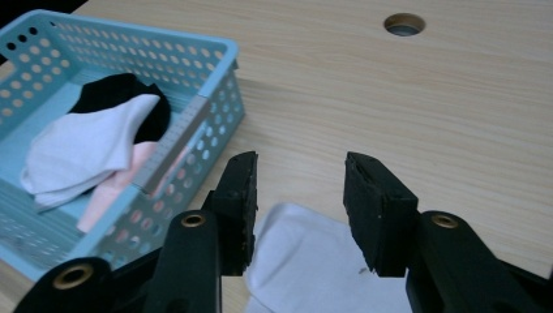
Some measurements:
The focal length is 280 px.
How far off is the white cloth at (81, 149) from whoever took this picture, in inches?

11 in

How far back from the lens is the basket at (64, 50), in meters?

0.37 m

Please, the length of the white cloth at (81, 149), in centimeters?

15 cm

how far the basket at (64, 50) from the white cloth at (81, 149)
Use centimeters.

18 cm

